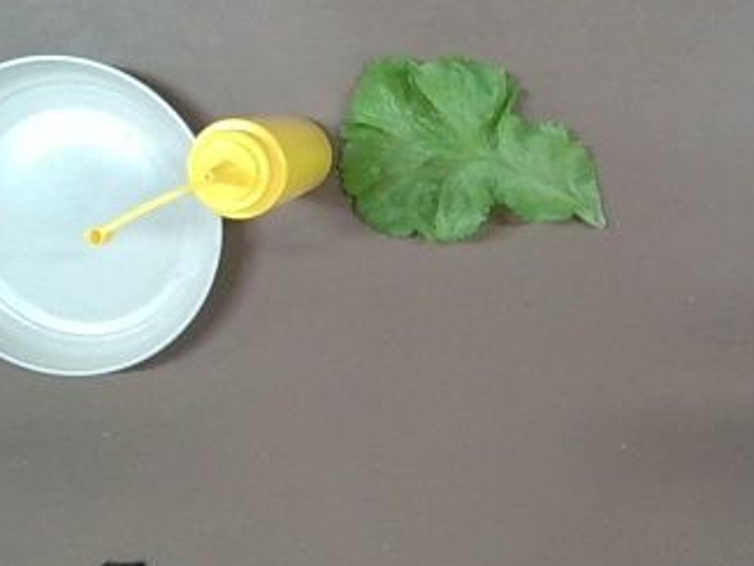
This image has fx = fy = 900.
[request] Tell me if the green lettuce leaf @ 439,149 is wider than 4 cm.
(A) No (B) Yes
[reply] (B) Yes
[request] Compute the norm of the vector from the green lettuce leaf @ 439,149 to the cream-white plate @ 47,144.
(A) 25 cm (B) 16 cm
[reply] (A) 25 cm
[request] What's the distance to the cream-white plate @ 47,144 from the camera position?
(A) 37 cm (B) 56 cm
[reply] (B) 56 cm
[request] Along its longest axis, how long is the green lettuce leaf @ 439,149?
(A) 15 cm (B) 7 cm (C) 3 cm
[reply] (A) 15 cm
